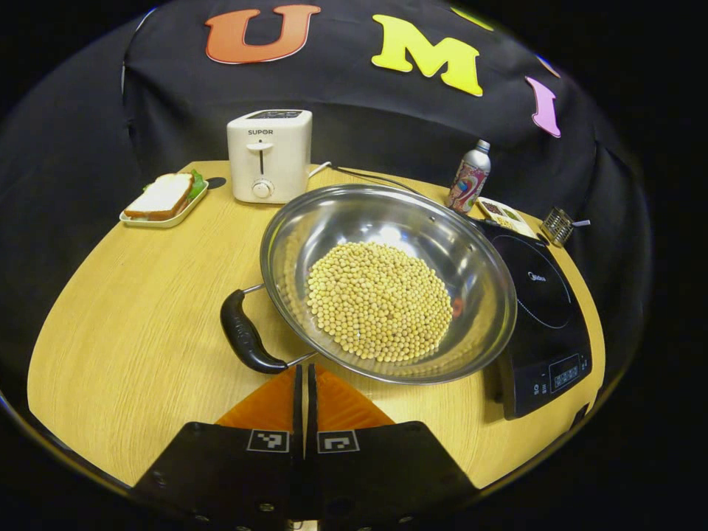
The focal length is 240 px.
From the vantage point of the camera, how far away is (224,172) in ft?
1.340

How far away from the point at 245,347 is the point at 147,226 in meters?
0.300

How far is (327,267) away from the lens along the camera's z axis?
10.02 inches

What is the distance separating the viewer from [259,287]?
0.222 m

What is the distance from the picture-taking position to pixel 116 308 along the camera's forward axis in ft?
0.524

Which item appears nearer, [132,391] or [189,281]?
[132,391]

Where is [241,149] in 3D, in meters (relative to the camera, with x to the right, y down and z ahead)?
(-0.146, -0.184, 0.260)

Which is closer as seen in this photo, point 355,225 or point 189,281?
point 189,281

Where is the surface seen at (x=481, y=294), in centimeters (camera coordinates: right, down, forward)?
(14.7, 3.6, 23.9)

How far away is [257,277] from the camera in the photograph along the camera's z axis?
243 millimetres

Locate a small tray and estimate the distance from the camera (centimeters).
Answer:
(179, 218), 26.9 centimeters

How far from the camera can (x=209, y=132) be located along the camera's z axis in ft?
1.434

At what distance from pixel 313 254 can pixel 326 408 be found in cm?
19.1

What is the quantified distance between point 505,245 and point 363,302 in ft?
0.887

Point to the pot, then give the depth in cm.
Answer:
(387,284), 25.8 cm

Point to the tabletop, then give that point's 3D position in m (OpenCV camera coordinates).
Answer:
[136, 354], at (-0.204, 0.100, 0.138)

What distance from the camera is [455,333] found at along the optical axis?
222mm

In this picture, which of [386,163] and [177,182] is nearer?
[177,182]

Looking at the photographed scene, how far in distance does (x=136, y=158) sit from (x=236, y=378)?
0.708 meters

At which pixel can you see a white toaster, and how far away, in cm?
(270, 155), 27.5 cm

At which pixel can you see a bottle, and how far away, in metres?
(469, 178), 0.393 metres

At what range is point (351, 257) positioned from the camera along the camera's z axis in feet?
0.888
